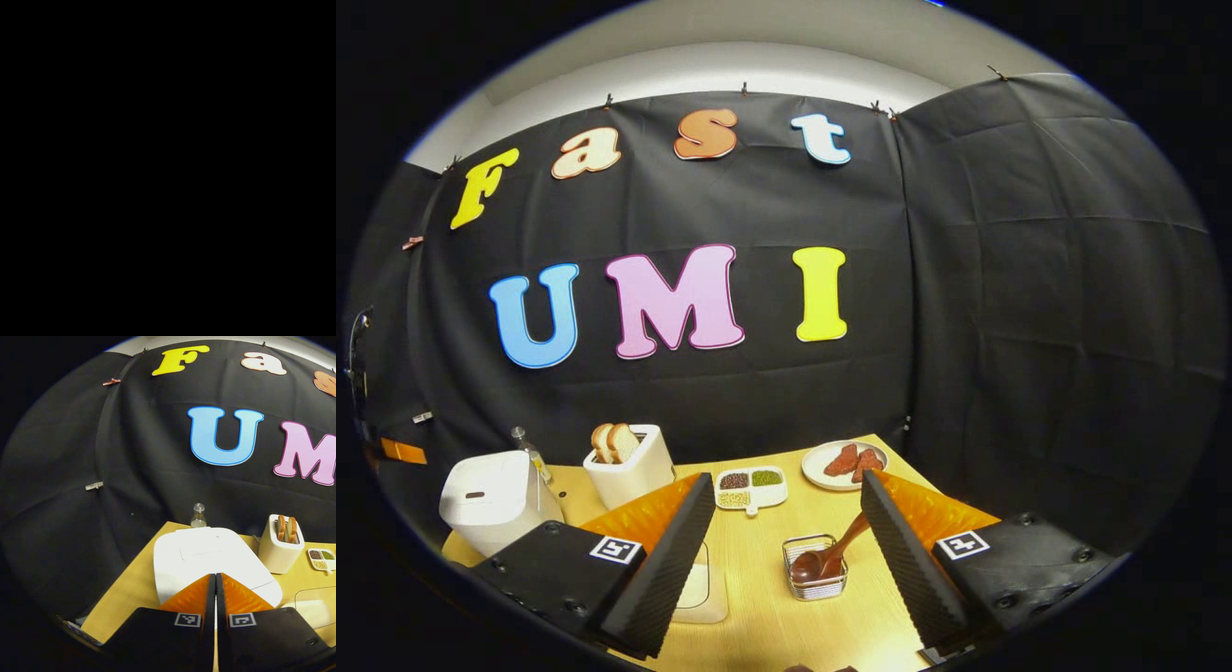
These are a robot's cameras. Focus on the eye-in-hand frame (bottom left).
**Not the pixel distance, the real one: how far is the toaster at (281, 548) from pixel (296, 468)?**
About 43.6 cm

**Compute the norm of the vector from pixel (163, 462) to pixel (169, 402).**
About 34.8 cm

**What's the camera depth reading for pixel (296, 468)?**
About 46.0 cm

